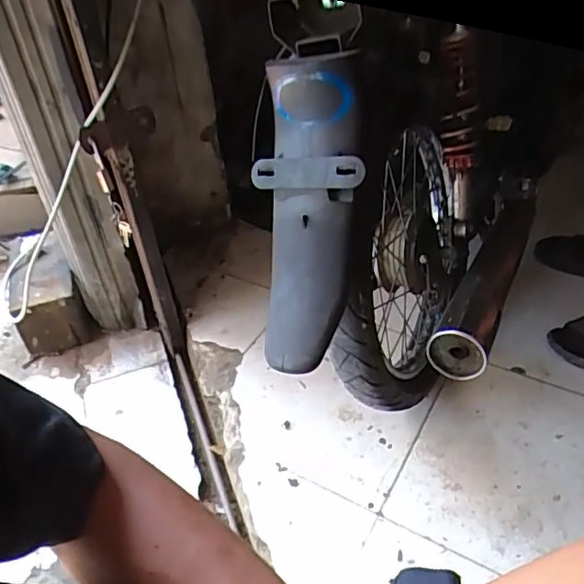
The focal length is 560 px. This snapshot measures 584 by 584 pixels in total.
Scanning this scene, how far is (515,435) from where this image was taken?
97.4cm

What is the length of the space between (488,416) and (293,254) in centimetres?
54.7

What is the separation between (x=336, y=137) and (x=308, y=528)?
61.8cm

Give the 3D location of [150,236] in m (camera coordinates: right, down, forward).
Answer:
(-0.280, -0.110, 1.115)

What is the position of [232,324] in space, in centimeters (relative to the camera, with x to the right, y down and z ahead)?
(-13.0, 7.1, 123.6)

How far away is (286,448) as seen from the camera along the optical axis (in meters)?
1.009

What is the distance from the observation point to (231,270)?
1.355m

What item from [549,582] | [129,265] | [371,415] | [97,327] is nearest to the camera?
[549,582]

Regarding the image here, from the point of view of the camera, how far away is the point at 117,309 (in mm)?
1289

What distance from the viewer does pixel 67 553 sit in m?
0.311

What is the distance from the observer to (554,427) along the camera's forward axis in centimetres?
98.5

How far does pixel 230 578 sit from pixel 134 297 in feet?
3.359

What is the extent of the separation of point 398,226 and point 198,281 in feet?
1.832

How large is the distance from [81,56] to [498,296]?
763mm

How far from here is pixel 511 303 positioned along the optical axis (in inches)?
48.42

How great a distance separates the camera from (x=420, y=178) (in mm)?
1009

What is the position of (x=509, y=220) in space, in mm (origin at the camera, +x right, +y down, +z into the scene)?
(392, -129, 1019)

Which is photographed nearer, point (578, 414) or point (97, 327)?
point (578, 414)

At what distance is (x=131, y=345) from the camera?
1.300m

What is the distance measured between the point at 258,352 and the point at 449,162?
1.800ft

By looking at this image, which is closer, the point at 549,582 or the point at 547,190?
the point at 549,582

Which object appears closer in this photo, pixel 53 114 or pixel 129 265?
pixel 53 114

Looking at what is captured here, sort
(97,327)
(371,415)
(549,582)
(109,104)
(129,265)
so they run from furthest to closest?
(97,327), (129,265), (371,415), (109,104), (549,582)
